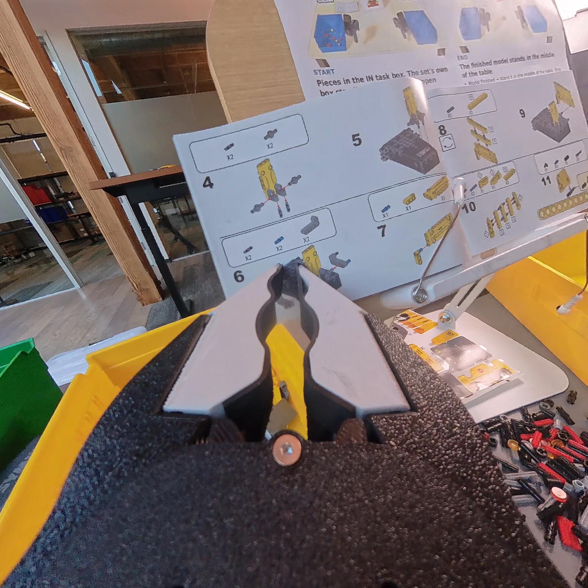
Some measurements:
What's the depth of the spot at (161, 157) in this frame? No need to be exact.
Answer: 307 cm
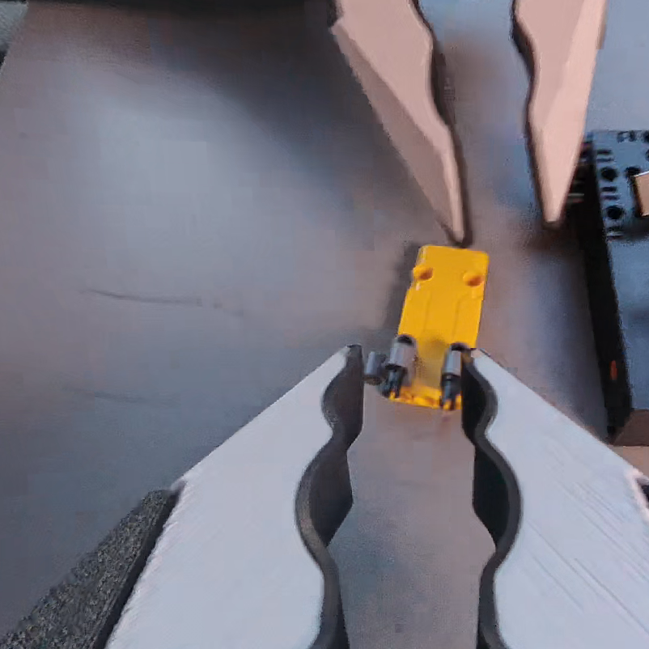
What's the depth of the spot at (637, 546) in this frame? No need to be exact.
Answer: 8 cm
